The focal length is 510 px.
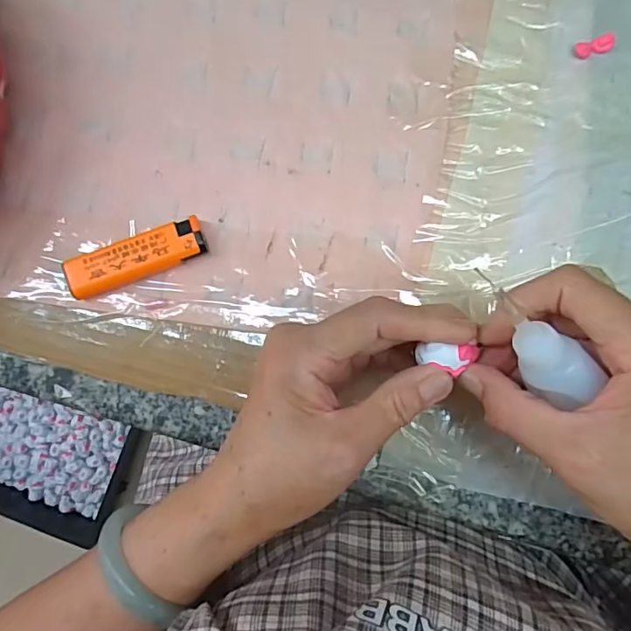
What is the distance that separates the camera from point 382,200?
303 mm

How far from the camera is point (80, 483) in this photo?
989 mm

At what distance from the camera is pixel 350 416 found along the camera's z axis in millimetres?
213

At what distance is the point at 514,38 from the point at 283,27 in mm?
142

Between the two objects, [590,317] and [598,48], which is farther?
[598,48]

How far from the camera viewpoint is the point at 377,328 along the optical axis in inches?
8.23

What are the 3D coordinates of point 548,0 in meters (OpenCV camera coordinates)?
(0.143, -0.193, 0.313)

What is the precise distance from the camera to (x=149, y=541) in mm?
234

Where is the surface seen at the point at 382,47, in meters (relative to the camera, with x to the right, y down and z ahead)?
(0.041, -0.165, 0.315)

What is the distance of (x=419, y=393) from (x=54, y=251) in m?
0.233

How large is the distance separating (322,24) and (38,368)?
0.273 meters

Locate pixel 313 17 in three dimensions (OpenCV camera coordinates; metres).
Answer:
(-0.001, -0.185, 0.316)

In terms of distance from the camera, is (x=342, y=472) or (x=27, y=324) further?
(x=27, y=324)

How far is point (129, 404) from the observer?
0.989ft

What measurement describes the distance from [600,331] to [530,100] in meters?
0.182

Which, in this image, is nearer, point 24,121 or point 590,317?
point 590,317

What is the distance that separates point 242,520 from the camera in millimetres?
217

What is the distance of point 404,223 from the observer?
0.988 feet

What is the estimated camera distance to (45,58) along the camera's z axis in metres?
0.321

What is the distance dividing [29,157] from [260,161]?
0.467 ft

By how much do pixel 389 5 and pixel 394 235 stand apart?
5.75 inches
